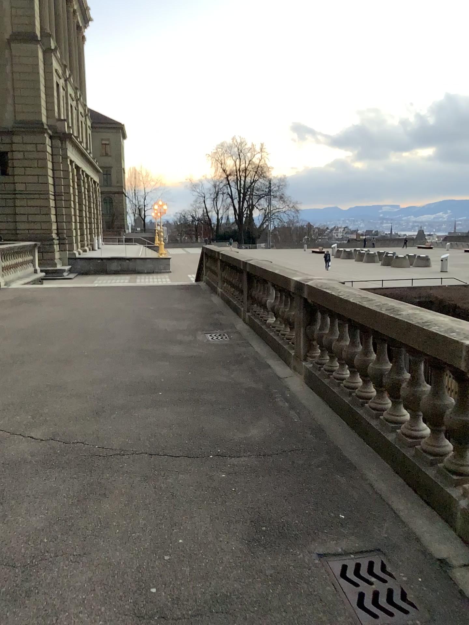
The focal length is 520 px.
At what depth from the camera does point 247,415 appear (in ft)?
14.7

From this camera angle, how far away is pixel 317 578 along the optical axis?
8.11ft

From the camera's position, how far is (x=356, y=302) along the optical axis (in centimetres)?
399

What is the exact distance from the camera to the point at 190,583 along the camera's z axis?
2.38 metres

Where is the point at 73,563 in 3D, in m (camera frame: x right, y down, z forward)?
(-0.76, 1.22, 2.46)

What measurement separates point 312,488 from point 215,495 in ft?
2.06

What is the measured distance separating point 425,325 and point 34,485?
2.55 metres

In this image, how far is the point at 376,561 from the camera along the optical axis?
260 centimetres

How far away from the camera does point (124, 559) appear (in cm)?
252

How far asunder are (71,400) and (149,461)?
145 centimetres

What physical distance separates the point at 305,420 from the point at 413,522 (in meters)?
1.58

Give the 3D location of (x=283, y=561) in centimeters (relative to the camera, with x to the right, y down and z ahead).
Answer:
(25, 127, 257)

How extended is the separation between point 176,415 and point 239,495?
1.38 m

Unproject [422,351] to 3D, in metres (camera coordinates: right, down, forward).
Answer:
(1.16, 0.28, 3.20)

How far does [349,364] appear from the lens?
15.0 feet

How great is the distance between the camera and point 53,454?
3572 mm

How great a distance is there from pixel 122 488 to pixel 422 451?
6.12ft

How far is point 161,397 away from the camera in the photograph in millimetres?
4797
